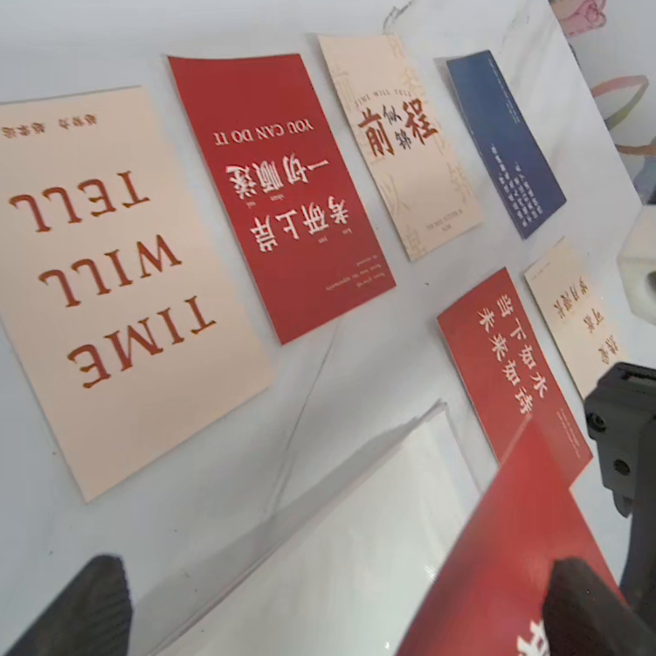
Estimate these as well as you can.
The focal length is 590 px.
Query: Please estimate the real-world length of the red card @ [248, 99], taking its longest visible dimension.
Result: About 14.2 centimeters.
